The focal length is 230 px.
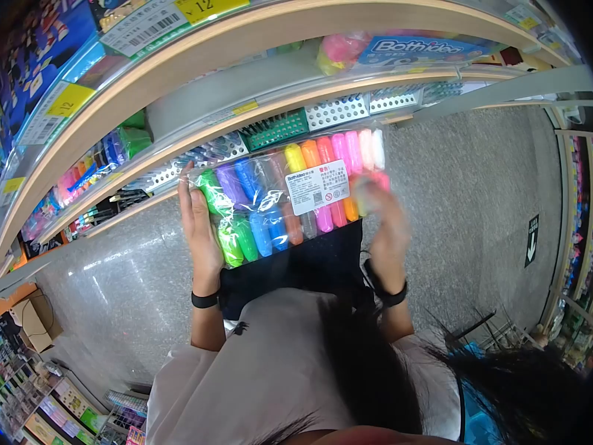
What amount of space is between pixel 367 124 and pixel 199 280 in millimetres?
492

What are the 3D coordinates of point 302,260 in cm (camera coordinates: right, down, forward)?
(1.1, 6.6, 39.7)

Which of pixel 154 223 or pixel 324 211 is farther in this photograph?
pixel 154 223

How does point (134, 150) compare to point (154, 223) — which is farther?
point (154, 223)

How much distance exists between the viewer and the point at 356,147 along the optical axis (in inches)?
11.87

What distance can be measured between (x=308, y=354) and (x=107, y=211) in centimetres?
67.8

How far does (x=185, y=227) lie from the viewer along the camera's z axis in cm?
26.5

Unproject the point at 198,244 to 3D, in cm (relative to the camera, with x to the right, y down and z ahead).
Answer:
(-12.2, 2.8, 26.4)

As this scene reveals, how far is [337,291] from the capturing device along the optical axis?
0.43m

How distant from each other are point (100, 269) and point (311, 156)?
1.04m

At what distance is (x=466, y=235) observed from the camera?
2.394 feet

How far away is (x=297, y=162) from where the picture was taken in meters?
0.28

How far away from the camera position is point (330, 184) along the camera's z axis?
0.953ft

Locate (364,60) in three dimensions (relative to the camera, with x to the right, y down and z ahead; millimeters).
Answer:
(89, -199, 219)

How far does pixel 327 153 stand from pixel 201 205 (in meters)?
0.17

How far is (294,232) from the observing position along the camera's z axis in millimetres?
300

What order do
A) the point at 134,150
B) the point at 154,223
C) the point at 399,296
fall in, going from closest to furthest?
the point at 134,150
the point at 399,296
the point at 154,223

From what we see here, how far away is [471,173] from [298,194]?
31.26 inches

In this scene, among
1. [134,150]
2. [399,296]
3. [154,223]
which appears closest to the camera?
[134,150]

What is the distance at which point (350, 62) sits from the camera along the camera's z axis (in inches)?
9.07

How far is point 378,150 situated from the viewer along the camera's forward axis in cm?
31.3

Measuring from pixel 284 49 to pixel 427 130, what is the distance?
23.06 inches
